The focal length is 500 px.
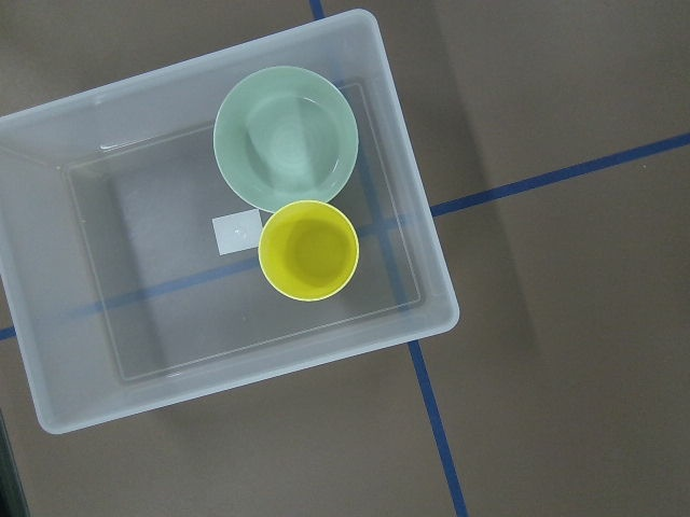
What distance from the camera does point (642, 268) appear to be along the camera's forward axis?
451 mm

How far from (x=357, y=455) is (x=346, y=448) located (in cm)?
1.1

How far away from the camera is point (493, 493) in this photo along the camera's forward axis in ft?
1.49

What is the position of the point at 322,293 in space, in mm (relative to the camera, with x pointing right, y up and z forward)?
(-19, -26, 410)

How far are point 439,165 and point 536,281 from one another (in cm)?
13.8

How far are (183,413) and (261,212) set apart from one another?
200 millimetres

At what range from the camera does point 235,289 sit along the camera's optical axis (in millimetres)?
466

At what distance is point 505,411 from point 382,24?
373mm

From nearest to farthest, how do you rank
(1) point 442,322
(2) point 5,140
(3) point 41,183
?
(1) point 442,322, (2) point 5,140, (3) point 41,183

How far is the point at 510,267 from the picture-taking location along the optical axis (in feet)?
1.50

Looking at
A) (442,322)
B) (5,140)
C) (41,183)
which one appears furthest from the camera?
(41,183)

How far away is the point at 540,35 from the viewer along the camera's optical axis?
45.6 cm

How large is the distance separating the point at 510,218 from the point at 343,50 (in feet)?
0.68

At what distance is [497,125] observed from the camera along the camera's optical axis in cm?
45.7

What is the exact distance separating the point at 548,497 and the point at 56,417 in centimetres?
42.0

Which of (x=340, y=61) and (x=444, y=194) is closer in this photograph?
(x=340, y=61)

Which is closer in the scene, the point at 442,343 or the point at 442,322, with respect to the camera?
the point at 442,322

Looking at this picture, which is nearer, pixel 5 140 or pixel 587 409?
pixel 5 140

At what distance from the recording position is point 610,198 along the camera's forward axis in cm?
45.2

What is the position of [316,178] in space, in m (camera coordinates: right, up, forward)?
(-0.027, 0.077, 0.461)

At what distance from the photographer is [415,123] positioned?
1.513 ft

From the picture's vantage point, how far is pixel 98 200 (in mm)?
472

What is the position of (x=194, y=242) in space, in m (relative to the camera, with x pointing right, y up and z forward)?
(-0.141, 0.017, 0.468)
